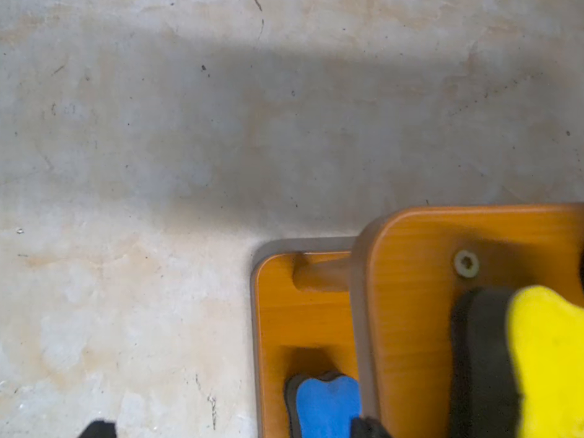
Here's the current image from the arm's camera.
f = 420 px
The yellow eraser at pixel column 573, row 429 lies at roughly 102 mm from the camera.
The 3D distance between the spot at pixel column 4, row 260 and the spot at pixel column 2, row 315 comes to 28 mm.
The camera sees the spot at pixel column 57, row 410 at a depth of 208 mm.
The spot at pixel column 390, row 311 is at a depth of 115 mm.
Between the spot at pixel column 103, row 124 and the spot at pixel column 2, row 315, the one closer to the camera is the spot at pixel column 2, row 315.
